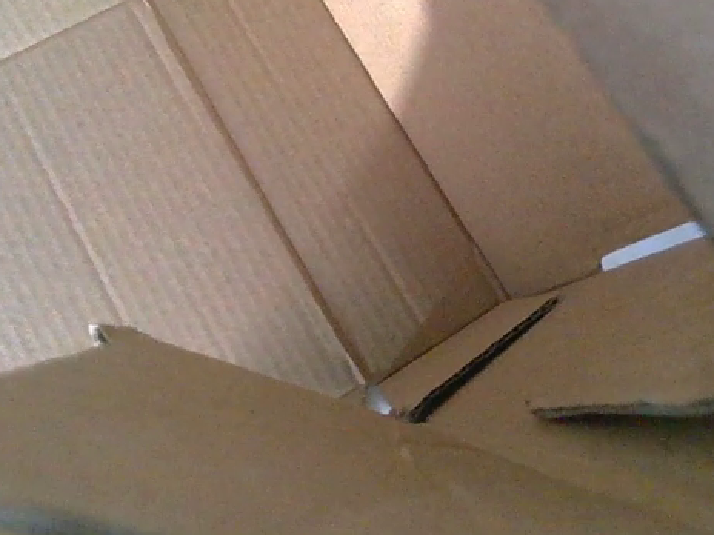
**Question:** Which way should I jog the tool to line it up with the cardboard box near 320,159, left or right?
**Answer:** Left

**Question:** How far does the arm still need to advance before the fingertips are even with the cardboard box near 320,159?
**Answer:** 10.7 centimetres

